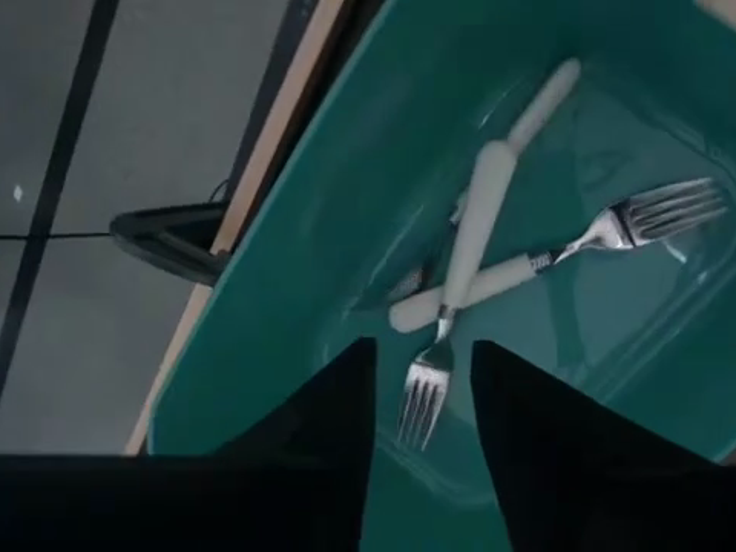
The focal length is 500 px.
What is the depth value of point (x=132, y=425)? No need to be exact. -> 1531 millimeters
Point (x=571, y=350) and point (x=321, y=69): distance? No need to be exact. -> 200 millimeters
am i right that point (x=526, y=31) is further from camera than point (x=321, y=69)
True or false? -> false
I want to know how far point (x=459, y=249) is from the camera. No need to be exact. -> 254 millimeters
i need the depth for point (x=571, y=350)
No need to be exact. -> 258 millimeters
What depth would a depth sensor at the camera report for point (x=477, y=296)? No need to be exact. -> 261 millimeters
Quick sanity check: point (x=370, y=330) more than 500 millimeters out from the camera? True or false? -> false
